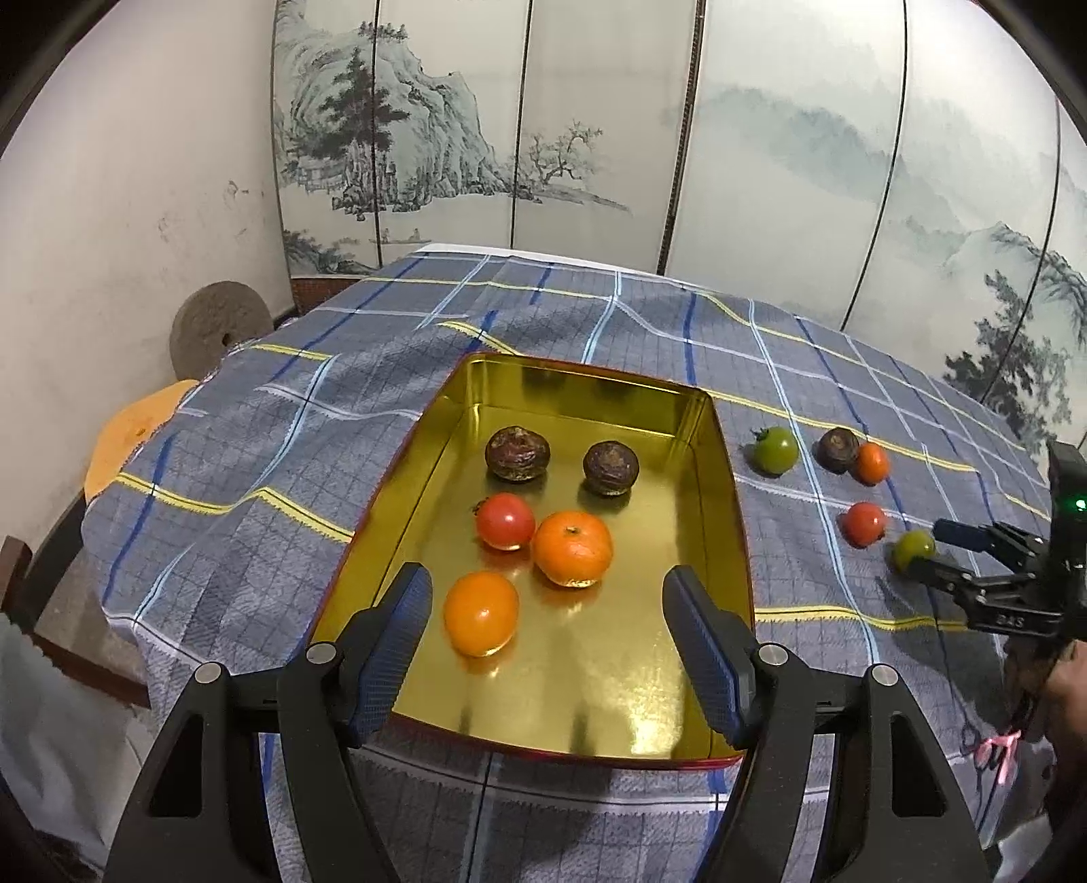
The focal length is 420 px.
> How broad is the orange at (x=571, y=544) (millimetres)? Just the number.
40
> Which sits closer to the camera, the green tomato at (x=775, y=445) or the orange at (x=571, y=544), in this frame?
orange
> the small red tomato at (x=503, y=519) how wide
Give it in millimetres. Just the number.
30
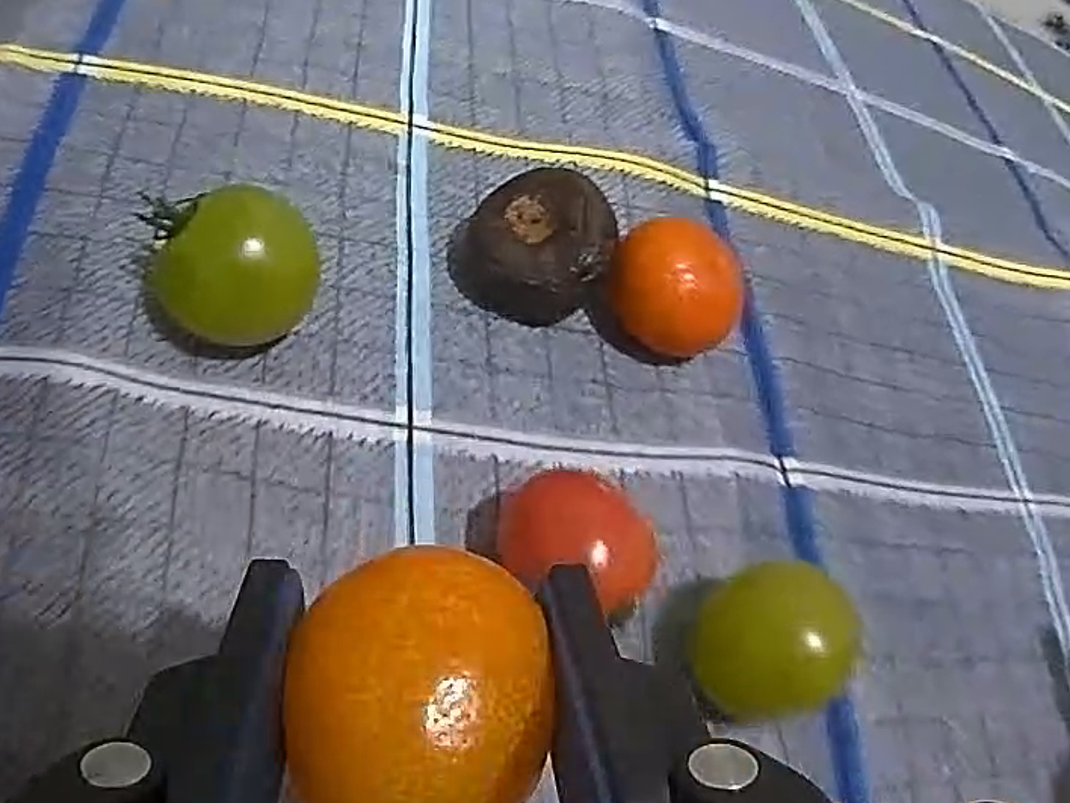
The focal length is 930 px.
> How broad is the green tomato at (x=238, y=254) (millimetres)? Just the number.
38
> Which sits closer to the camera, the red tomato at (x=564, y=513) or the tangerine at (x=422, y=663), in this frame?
tangerine
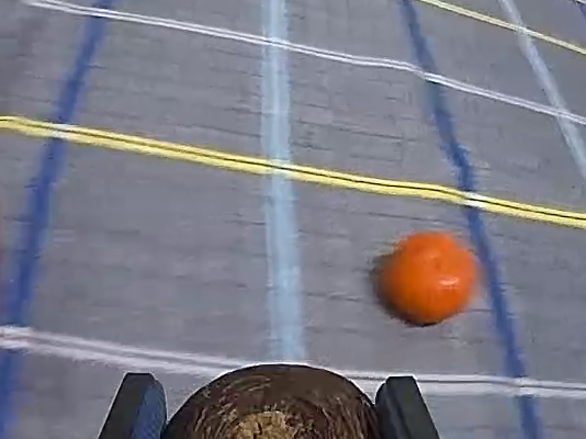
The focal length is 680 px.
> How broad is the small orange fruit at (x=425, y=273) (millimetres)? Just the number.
38
